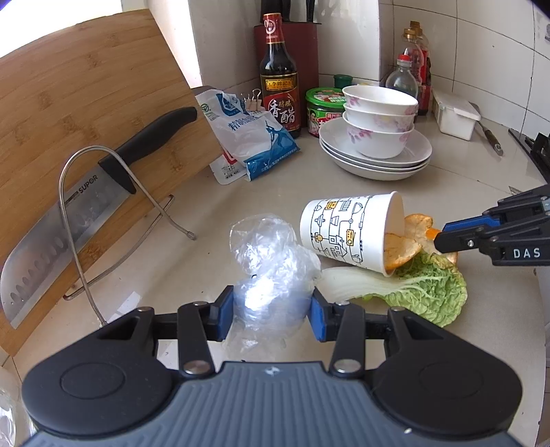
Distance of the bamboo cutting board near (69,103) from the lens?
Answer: 16.8 cm
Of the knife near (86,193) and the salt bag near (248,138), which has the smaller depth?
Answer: the knife
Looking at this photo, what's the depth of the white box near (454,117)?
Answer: 43.7 cm
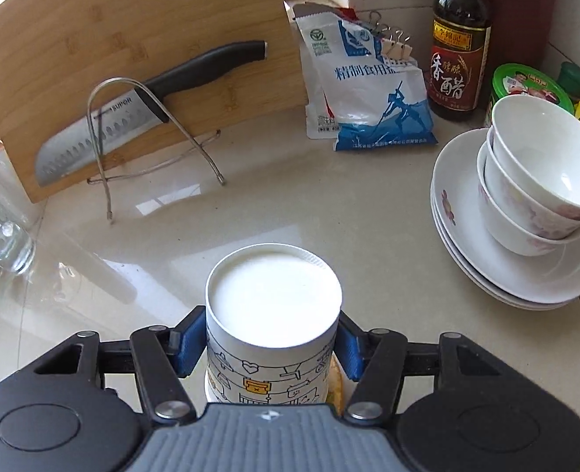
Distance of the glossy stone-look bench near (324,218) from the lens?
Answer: 30.3 cm
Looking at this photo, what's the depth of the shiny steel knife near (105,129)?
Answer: 28.5 cm
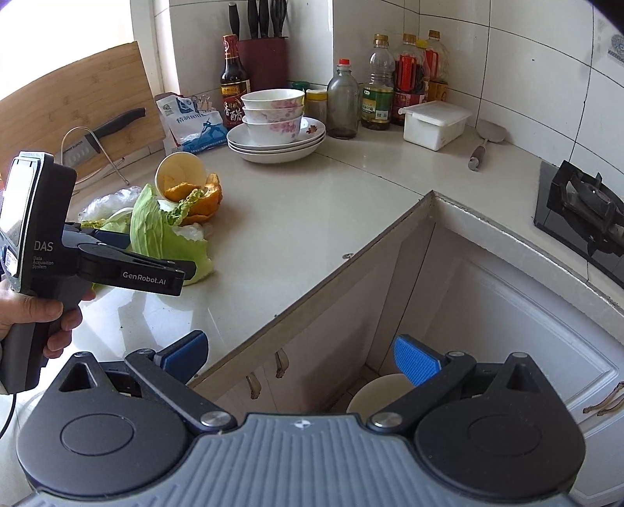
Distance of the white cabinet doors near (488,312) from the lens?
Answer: 49.7 cm
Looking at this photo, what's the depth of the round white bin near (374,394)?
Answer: 57.5 cm
